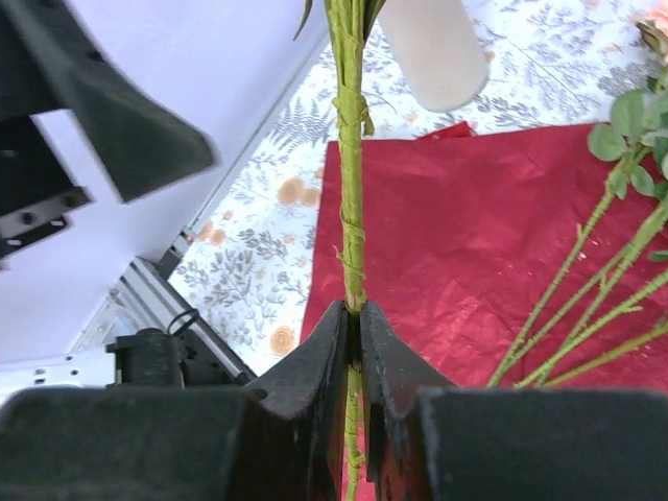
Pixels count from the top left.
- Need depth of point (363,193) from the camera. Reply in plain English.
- About 22.5 inches from the camera.
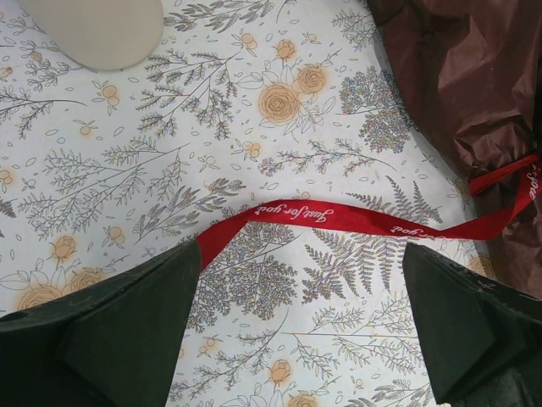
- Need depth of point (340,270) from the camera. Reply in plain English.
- About 13.2 inches from the camera.
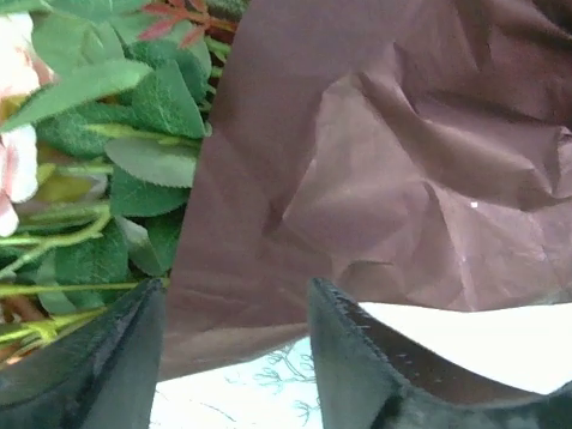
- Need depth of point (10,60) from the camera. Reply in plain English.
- About 6.5 inches from the camera.
